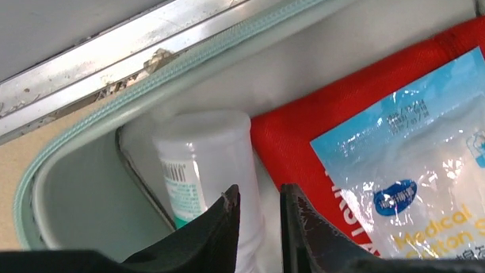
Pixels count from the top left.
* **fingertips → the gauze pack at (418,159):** 3 in
